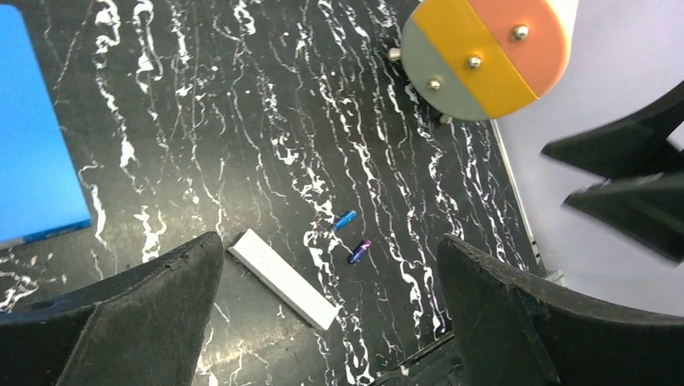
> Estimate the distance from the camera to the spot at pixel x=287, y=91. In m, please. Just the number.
0.508
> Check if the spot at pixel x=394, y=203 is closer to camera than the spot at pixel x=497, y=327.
No.
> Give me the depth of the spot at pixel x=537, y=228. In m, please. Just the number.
0.838
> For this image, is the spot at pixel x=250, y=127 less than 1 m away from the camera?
Yes.
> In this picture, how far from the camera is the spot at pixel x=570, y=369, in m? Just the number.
0.066
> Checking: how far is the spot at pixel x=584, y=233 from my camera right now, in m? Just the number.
0.767
